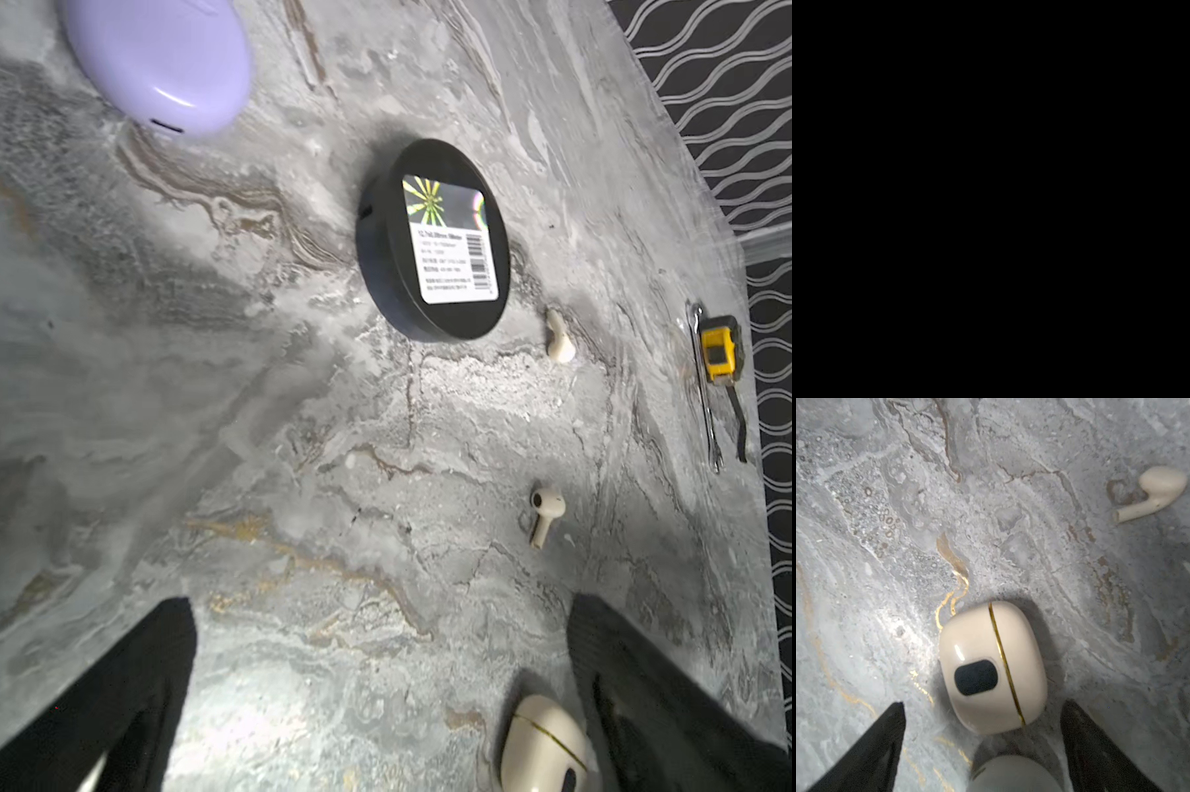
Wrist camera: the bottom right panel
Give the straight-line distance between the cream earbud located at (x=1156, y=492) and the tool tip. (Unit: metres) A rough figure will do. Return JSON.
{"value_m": 0.12}
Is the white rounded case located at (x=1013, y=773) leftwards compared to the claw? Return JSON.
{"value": false}
